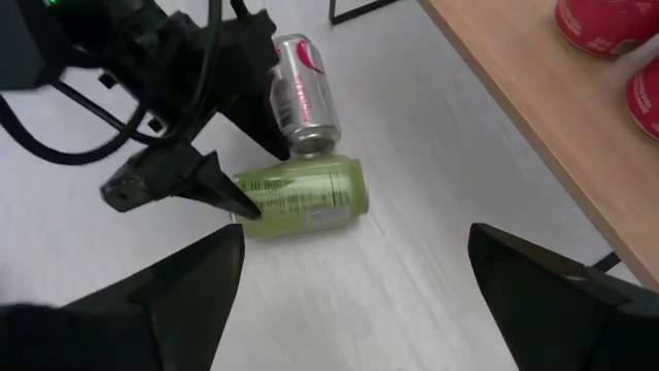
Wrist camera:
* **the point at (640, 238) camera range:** 201 millimeters.
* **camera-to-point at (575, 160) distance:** 217 millimeters.
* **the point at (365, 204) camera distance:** 310 millimeters.
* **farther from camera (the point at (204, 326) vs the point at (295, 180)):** The point at (295, 180).
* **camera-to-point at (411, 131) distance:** 386 millimeters.
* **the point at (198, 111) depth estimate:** 228 millimeters.
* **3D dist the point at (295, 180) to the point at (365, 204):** 69 millimeters.
